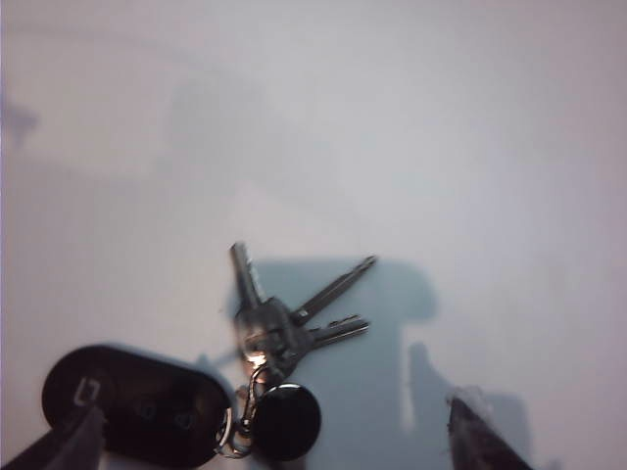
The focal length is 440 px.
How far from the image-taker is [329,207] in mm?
206

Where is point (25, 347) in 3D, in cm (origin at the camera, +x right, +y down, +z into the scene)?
(-11.8, 4.6, 18.0)

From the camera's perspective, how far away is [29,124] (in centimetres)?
20.4

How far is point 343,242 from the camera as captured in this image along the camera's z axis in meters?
0.202

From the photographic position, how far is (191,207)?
20.0 centimetres

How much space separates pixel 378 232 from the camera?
0.205 metres

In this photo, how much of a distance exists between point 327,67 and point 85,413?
0.622ft

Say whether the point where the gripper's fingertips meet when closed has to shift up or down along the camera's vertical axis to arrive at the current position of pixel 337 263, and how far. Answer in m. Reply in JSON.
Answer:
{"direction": "up", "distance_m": 0.024}

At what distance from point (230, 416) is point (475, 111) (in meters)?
0.182

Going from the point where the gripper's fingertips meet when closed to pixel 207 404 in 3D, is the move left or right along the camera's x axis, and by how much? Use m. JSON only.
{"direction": "left", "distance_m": 0.033}

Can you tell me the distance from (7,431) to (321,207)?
0.508 feet

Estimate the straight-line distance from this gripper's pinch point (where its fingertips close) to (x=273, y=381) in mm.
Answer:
86

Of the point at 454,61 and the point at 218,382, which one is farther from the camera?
the point at 454,61

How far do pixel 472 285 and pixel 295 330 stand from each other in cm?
8.3

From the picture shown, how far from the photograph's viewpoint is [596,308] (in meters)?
0.204

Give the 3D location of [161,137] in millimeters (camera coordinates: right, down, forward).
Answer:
(-73, -45, 207)

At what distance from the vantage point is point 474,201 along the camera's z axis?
21.3 cm

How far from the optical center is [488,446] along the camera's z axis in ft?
0.268

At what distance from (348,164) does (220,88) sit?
0.072m

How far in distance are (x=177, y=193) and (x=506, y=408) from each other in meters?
0.171

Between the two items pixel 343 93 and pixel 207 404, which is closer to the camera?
pixel 207 404

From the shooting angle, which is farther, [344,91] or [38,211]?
[344,91]

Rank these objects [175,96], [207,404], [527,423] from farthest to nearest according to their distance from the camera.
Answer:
1. [175,96]
2. [527,423]
3. [207,404]

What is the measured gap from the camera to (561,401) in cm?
19.3

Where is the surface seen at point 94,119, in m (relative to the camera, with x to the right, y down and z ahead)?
(-0.104, -0.053, 0.207)

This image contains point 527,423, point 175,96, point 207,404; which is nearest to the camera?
point 207,404

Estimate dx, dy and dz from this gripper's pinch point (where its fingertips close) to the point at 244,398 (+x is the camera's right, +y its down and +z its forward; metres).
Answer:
(-0.021, 0.029, 0.084)
